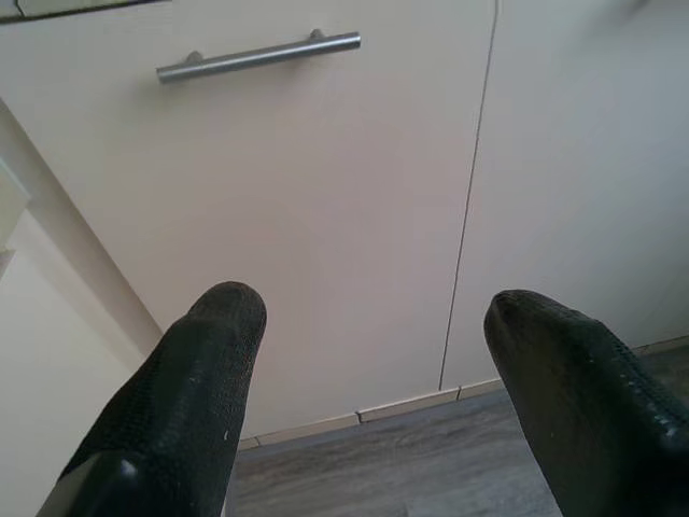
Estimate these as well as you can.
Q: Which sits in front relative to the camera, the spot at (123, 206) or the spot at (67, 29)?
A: The spot at (67, 29)
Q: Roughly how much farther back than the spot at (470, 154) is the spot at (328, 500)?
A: 13.4 inches
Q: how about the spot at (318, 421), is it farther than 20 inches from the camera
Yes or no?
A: Yes
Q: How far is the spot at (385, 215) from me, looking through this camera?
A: 19.3 inches
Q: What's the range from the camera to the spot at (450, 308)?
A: 25.6 inches
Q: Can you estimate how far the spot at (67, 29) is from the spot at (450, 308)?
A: 21.4 inches
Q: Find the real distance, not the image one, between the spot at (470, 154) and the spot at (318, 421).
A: 23.7 inches
